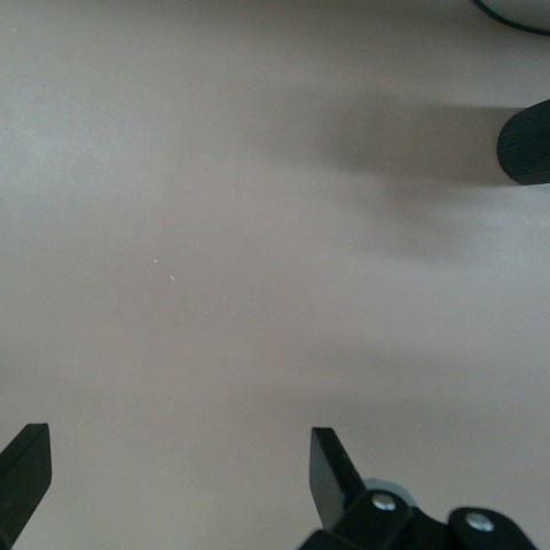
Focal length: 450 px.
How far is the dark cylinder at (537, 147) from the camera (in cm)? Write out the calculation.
Actual size ≈ 8.8 cm
Edge pixels: (537, 104), (537, 183)
Apparent size = 183 − 104 = 79 px
Distance = focal length × actual size / apparent size = 450 × 8.8 / 79 = 50.1 cm
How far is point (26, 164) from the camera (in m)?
0.553
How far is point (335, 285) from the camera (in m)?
0.570
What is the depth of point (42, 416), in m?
0.591
